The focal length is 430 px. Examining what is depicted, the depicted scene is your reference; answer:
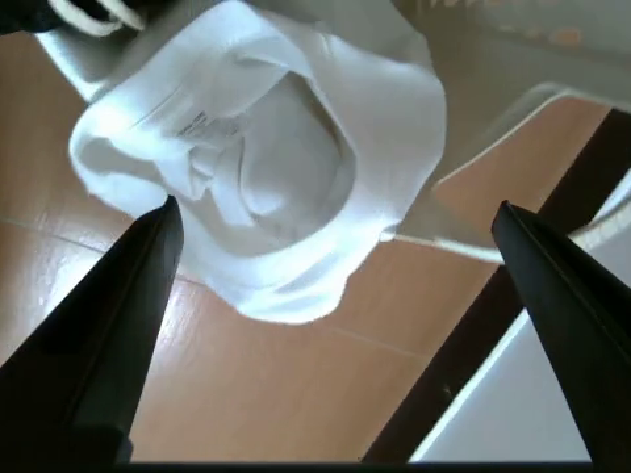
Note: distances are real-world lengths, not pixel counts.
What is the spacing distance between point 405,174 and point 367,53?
2.89 inches

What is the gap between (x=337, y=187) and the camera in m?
0.24

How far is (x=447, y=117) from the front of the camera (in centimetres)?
32.1

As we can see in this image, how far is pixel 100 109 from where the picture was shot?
0.22 metres

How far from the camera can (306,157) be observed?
0.25m

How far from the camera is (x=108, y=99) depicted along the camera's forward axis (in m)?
0.22

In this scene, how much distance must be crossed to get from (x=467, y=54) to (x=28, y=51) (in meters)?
0.49

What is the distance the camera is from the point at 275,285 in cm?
26.3

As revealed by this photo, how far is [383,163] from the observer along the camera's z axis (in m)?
0.23

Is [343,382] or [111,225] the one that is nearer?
[111,225]

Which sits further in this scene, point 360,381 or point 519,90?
point 360,381

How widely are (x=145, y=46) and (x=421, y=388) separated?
76.1 cm

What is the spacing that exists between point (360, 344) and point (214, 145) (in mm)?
580

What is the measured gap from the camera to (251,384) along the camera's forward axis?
2.454ft

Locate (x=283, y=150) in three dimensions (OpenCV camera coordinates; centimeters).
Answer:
(-1.8, -5.0, 24.8)

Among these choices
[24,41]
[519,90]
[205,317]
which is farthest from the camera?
[205,317]

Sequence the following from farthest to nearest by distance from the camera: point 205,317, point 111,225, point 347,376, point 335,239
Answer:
1. point 347,376
2. point 205,317
3. point 111,225
4. point 335,239

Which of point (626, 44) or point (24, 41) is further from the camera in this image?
point (24, 41)

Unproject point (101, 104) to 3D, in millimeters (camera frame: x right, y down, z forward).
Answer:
(-112, -69, 221)

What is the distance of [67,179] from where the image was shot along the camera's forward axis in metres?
0.56

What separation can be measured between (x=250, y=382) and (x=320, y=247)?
0.57 metres

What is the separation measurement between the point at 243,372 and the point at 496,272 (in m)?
0.47

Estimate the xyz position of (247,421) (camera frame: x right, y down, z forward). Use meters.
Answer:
(-0.124, 0.340, 0.781)
